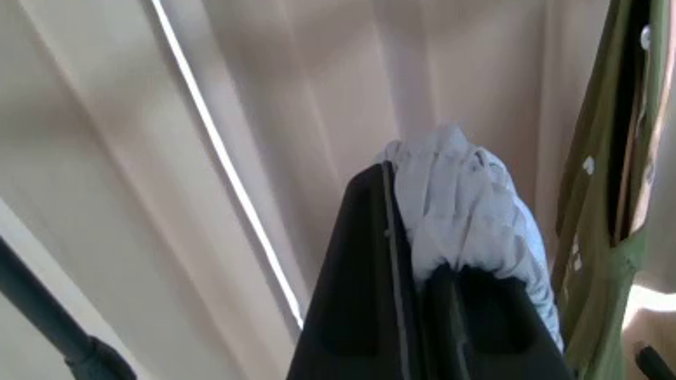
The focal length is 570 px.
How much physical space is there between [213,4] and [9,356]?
1.799 ft

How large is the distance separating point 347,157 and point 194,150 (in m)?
0.17

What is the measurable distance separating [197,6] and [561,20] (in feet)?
1.25

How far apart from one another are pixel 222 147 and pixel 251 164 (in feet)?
0.13

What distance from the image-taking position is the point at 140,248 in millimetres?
636

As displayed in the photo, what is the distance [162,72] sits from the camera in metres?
0.50

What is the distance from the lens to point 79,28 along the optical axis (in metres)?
0.45

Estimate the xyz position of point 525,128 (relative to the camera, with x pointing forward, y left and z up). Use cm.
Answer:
(70.7, -23.6, 7.8)

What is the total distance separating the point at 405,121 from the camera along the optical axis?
2.110 ft

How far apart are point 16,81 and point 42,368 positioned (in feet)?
1.53

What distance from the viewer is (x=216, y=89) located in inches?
20.84

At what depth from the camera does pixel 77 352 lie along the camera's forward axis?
0.36m

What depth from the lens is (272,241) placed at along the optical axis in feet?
2.27

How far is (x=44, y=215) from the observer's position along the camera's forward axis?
1.858 ft

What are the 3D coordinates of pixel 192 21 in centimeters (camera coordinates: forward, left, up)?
(47.6, 11.9, 13.9)

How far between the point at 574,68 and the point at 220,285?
0.51 metres

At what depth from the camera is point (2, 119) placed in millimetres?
493

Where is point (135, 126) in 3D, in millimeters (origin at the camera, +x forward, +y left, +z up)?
(528, 185, 58)
